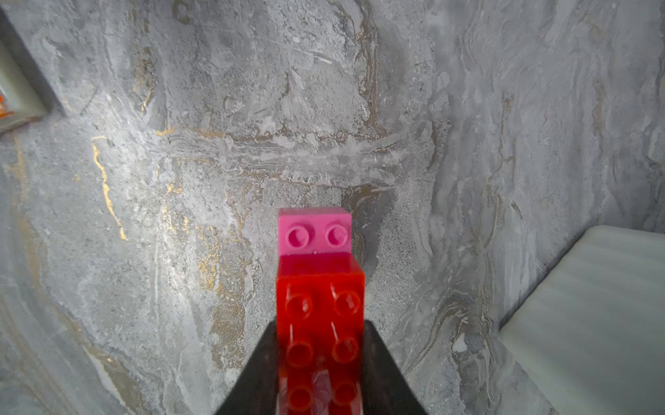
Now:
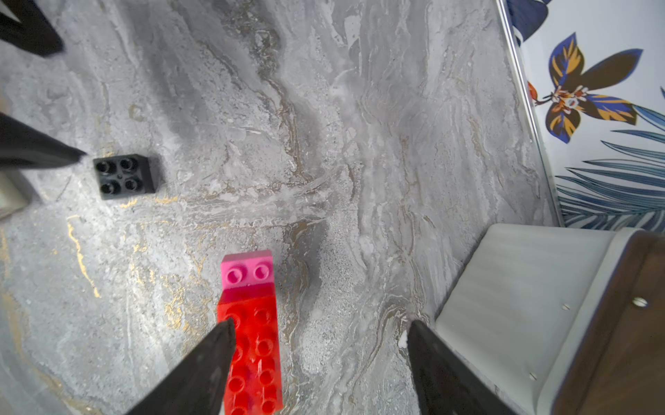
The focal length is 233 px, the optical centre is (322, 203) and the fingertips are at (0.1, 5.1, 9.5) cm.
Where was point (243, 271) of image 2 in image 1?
[310, 231]
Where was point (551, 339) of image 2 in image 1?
out of view
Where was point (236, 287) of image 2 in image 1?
[298, 253]
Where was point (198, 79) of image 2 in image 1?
out of view
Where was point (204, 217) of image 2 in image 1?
[252, 162]
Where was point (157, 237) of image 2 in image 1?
[195, 178]
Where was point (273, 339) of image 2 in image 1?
[357, 338]
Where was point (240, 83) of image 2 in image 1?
out of view
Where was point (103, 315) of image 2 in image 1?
[129, 261]
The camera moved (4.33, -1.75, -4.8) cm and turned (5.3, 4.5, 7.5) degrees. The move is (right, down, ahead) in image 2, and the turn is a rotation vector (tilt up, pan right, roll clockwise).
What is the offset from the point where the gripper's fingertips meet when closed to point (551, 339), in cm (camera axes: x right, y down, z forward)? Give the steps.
In image 1: out of view, so can't triangulate
Depth by eye ~ 20.3 cm
Right of the camera ~ 20.0 cm
Down from the camera ~ 11.1 cm
From the fingertips = (right, down, depth) - fingertips = (20.0, 11.1, 20.3) - (0.1, 5.1, 9.5) = (19.9, 6.0, 10.8) cm
Would closing now pinch that exact spot? no
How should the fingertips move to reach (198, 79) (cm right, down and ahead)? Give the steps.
In image 1: out of view, so can't triangulate
Depth by eye ~ 21.8 cm
Right of the camera ~ -11.6 cm
Down from the camera ~ -10.8 cm
From the fingertips = (right, down, depth) - fingertips = (-11.6, -10.8, 21.8) - (0.1, 5.1, 9.5) = (-11.7, -15.9, 12.3) cm
Would closing now pinch that exact spot? no
